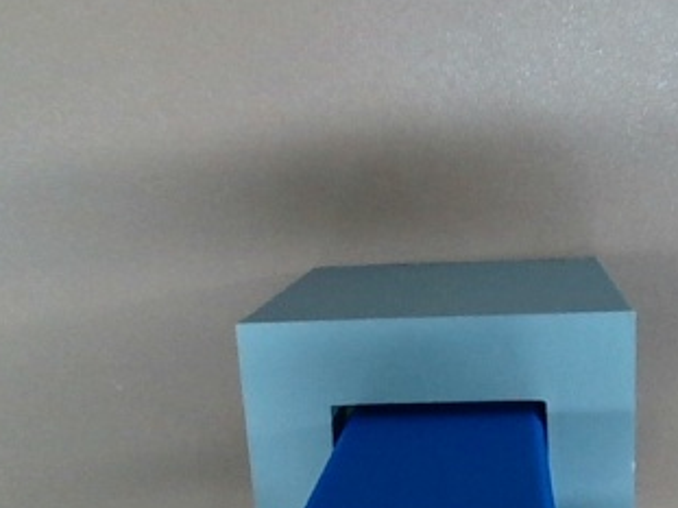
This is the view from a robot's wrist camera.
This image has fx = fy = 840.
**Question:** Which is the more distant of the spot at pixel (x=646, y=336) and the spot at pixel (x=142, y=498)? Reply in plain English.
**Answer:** Seen from the camera, of the spot at pixel (x=646, y=336) and the spot at pixel (x=142, y=498) the further one is the spot at pixel (x=142, y=498).

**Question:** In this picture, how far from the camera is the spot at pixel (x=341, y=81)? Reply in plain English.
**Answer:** In camera coordinates, the spot at pixel (x=341, y=81) has a depth of 263mm.

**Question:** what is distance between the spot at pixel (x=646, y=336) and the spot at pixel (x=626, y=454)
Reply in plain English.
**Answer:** The 3D distance between the spot at pixel (x=646, y=336) and the spot at pixel (x=626, y=454) comes to 78mm.

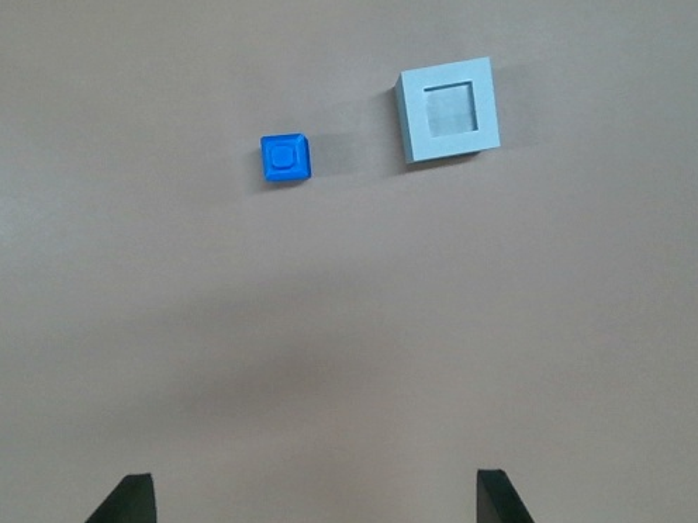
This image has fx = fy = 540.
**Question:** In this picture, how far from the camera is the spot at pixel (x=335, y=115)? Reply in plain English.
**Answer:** In camera coordinates, the spot at pixel (x=335, y=115) has a depth of 630mm.

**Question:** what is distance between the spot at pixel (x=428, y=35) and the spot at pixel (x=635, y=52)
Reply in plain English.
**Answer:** The 3D distance between the spot at pixel (x=428, y=35) and the spot at pixel (x=635, y=52) comes to 237mm.

